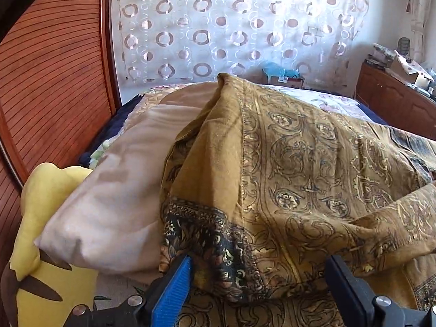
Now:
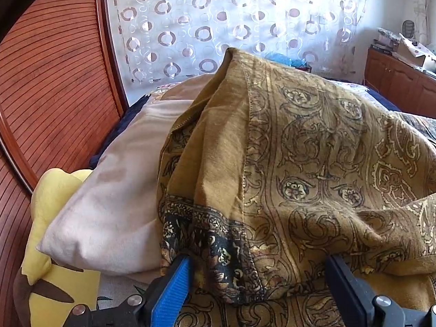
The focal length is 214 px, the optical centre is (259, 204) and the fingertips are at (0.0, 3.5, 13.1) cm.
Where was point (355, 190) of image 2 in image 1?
[342, 202]
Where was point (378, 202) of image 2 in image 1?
[362, 212]
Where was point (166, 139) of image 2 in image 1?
[169, 148]
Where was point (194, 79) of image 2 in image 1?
[194, 86]
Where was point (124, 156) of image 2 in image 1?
[125, 158]
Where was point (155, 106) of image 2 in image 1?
[155, 110]
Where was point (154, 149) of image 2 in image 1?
[156, 154]
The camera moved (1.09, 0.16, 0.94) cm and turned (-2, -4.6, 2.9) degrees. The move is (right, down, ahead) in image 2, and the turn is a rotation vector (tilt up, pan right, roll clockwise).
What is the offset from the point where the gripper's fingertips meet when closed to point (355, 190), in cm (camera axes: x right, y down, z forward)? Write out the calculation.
Same point in image 1: (342, 202)
Lens distortion: too large to triangulate
Depth by eye ≈ 13.9 cm
Right of the camera ≈ 6.8 cm
Down from the camera ≈ -1.0 cm
From the fingertips = (right, down, depth) - fingertips = (6.8, -1.0, 13.9) - (0.0, 3.5, 13.1) = (6.8, -4.5, 0.8) cm
Would the fingertips close on that exact spot? no
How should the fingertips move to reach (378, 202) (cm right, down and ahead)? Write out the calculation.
Same point in image 1: (362, 212)
Lens distortion: too large to triangulate
Depth by eye ≈ 13.9 cm
Right of the camera ≈ 8.7 cm
Down from the camera ≈ -0.2 cm
From the fingertips = (right, down, depth) - fingertips = (8.7, -0.2, 13.9) - (0.0, 3.5, 13.1) = (8.7, -3.7, 0.8) cm
Would the fingertips close on that exact spot? no
